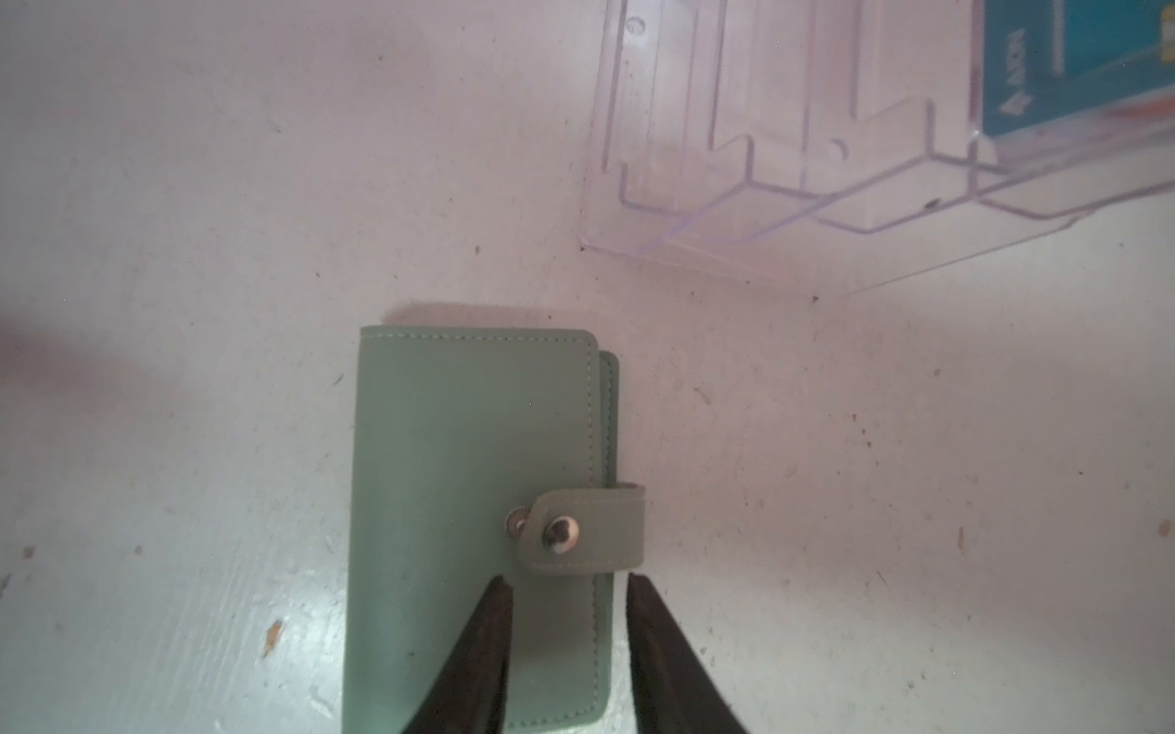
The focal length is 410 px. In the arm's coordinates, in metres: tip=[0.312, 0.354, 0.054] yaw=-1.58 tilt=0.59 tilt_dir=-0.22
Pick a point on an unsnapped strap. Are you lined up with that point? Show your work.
Unsnapped strap: pixel (589, 528)
Spot straight below the gripper: (550, 572)
Offset right in the picture ≈ 0.011 m
Offset up in the picture ≈ 0.010 m
Picture right, in the arm's axes = (cos(yaw), sin(yaw)) = (cos(-1.58), sin(-1.58)) = (-0.009, -1.000)
Picture up, in the arm's axes = (-sin(yaw), cos(yaw)) = (1.000, -0.009)
Move = offset right × picture right + offset up × picture up = 0.011 × (-0.009, -1.000) + 0.010 × (1.000, -0.009) = (0.010, -0.011) m
Target = tip + move = (0.312, 0.354) + (0.010, -0.011) = (0.322, 0.343) m
Length of the move = √(0.010² + (-0.011)²) = 0.015 m
Lined up (within 0.02 m)? 0.015 < 0.02, so yes
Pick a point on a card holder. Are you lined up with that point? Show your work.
Card holder: pixel (477, 445)
Spot straight below the gripper: (550, 572)
Offset right in the picture ≈ -0.020 m
Offset up in the picture ≈ 0.032 m
Picture right, in the arm's axes = (cos(yaw), sin(yaw)) = (cos(-1.58), sin(-1.58)) = (-0.009, -1.000)
Picture up, in the arm's axes = (-sin(yaw), cos(yaw)) = (1.000, -0.009)
Move = offset right × picture right + offset up × picture up = -0.020 × (-0.009, -1.000) + 0.032 × (1.000, -0.009) = (0.032, 0.020) m
Target = tip + move = (0.312, 0.354) + (0.032, 0.020) = (0.344, 0.374) m
Length of the move = √(0.032² + 0.020²) = 0.038 m
Lined up (within 0.02 m)? 0.038 ≥ 0.02, so no
